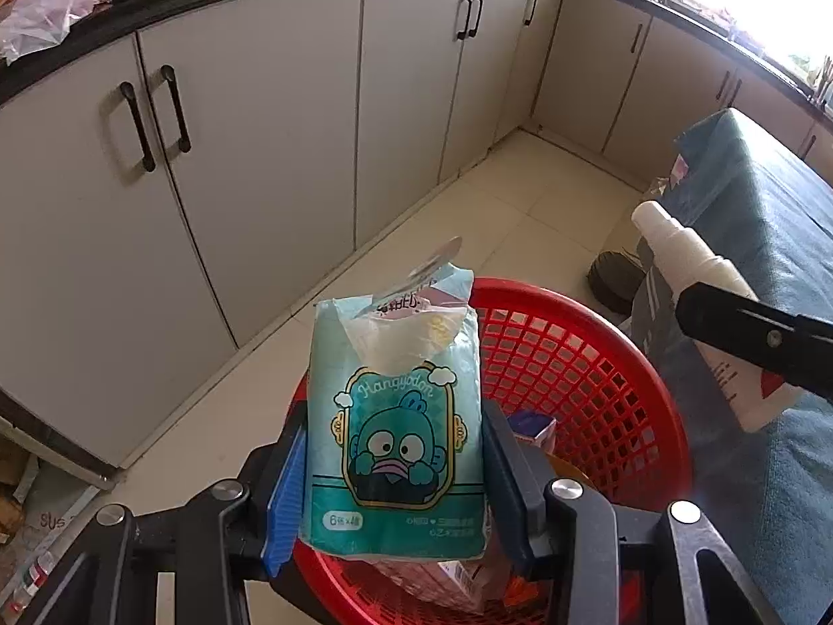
From the camera's view, to catch the teal tissue pack before it topples sideways into the white bottle near (746,379), put the support on its right or left side? Answer: right
Which of the white bottle near (746,379) or the teal tissue pack does not have the other one to its left, from the camera's view? Answer: the teal tissue pack
